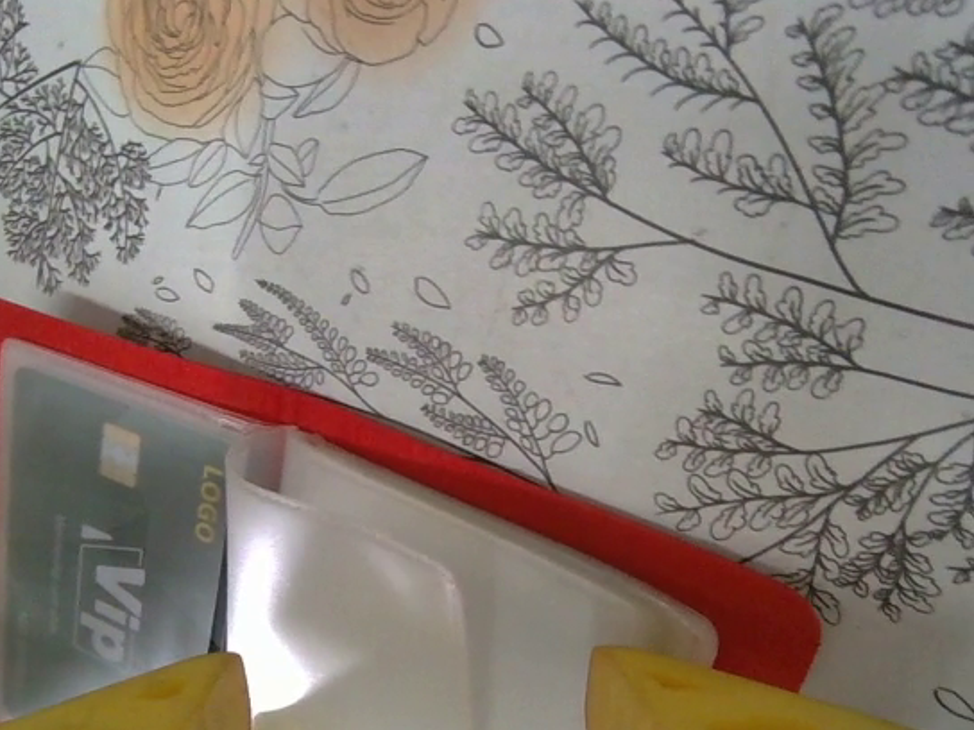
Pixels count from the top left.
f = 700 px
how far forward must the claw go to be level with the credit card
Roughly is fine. Roughly 4 cm.
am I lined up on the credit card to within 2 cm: No.
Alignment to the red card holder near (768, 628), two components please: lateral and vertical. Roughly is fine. 5 cm right, then 1 cm up.
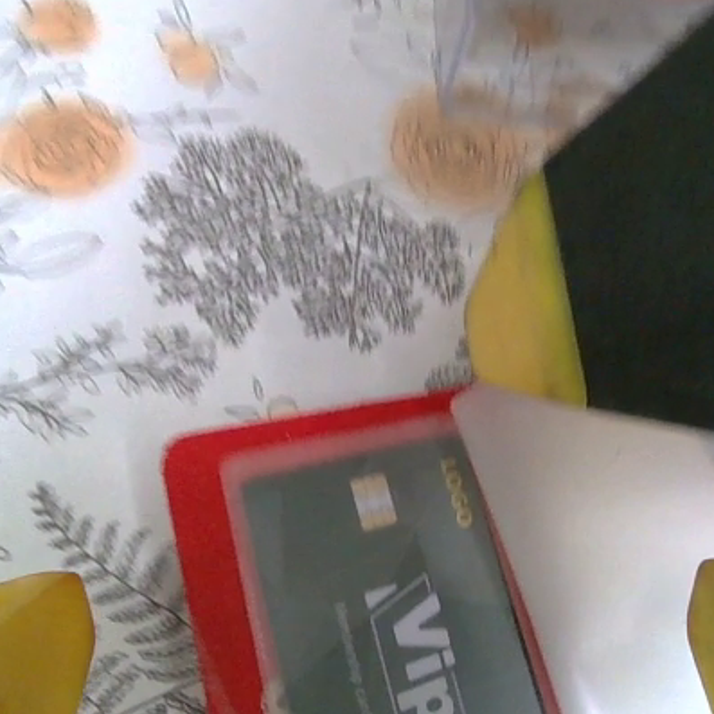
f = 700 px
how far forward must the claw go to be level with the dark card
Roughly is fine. Roughly 3 cm.
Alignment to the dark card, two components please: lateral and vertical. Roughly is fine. 0 cm right, then 4 cm down.
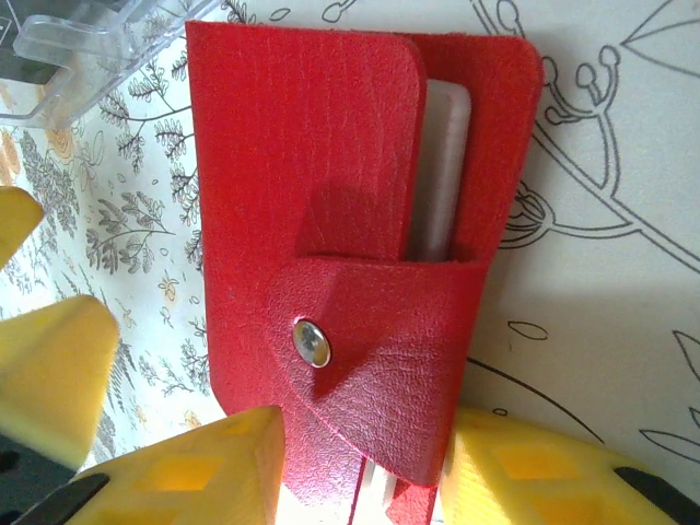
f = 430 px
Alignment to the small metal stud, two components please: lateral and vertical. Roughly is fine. 1 cm left, then 2 cm up.
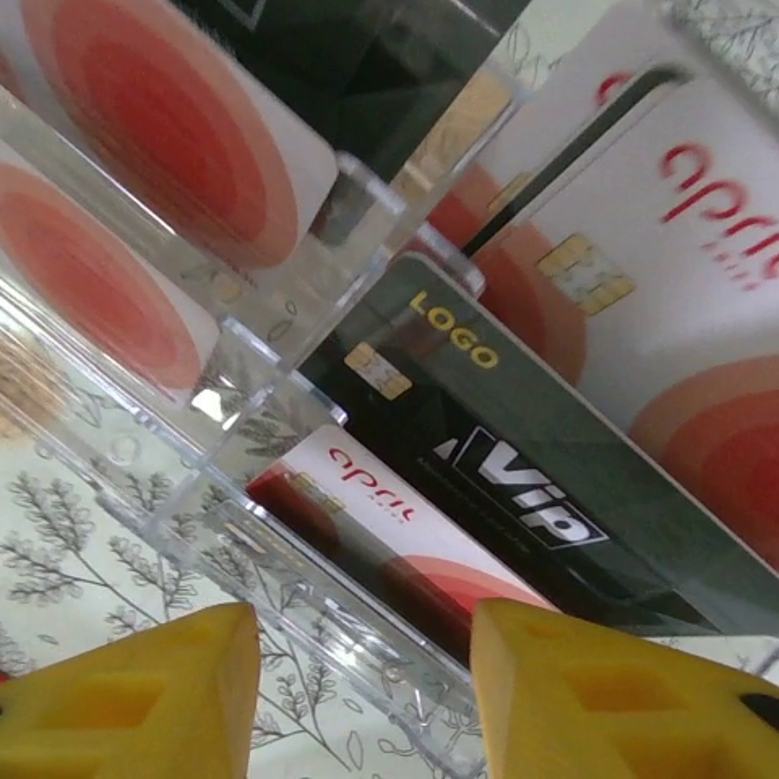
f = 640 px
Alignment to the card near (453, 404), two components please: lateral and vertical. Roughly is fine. 1 cm right, then 3 cm up.
